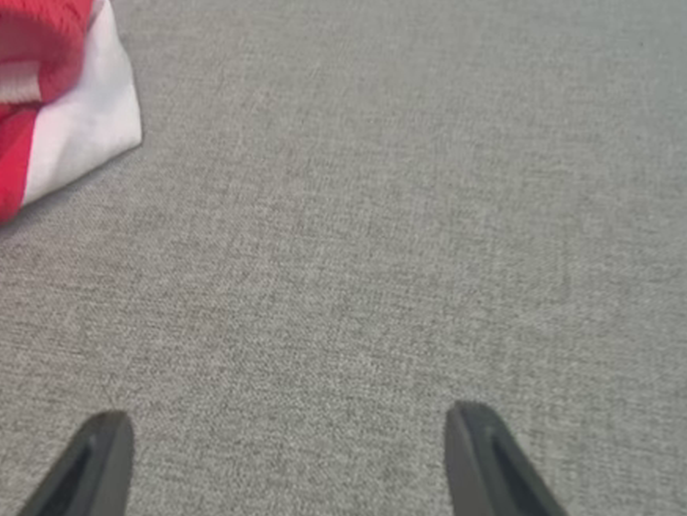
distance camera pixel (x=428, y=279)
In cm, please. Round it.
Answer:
19 centimeters.
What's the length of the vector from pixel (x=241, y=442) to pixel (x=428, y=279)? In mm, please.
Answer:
Looks like 61 millimeters.
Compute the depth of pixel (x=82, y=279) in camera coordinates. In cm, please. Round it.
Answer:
I'd say 19 centimeters.
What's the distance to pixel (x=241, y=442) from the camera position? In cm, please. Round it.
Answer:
15 centimeters or so.
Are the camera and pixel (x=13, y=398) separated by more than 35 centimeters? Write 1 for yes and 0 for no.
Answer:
0
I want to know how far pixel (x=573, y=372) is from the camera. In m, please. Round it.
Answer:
Its depth is about 0.17 meters.
